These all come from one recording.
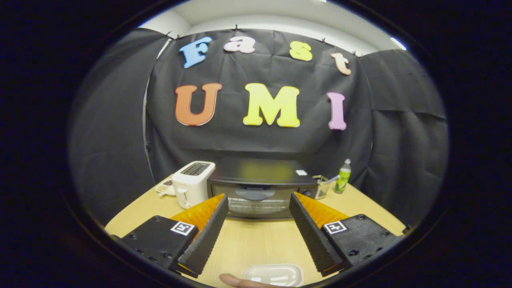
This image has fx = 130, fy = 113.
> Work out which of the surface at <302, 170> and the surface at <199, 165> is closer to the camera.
the surface at <302, 170>
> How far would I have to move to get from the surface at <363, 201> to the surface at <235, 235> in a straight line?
61.6 cm
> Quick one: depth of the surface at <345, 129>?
79.0 cm
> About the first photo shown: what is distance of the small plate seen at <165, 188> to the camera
48.7 cm
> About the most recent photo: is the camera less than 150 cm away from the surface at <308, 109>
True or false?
true
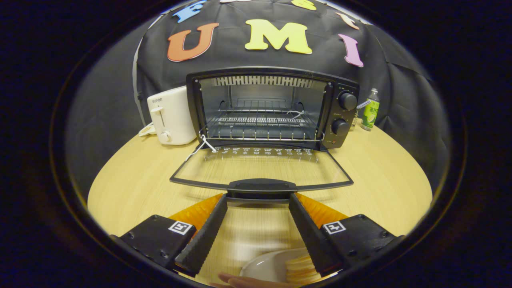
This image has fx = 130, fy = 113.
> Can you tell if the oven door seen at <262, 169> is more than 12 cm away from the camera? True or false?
true
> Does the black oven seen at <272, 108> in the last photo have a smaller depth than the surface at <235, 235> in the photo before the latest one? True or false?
false
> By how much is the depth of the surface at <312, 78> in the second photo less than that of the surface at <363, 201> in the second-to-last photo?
27.6 cm
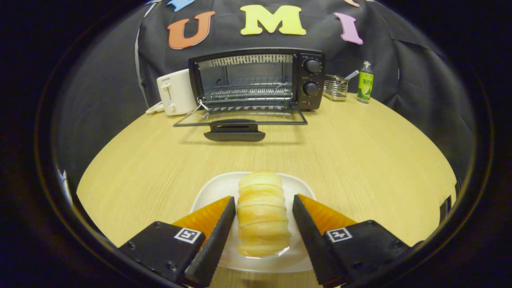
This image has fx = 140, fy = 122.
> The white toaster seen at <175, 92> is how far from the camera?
35.4 cm
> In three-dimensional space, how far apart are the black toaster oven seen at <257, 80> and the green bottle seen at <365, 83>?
43.5 cm
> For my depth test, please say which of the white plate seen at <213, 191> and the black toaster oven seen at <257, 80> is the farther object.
the black toaster oven
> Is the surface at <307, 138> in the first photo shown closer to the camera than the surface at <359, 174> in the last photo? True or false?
false
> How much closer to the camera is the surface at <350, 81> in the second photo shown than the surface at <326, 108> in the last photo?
22.6 cm
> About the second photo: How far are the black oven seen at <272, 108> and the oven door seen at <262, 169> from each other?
28.0 cm
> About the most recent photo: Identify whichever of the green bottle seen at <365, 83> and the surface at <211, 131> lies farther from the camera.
the green bottle seen at <365, 83>
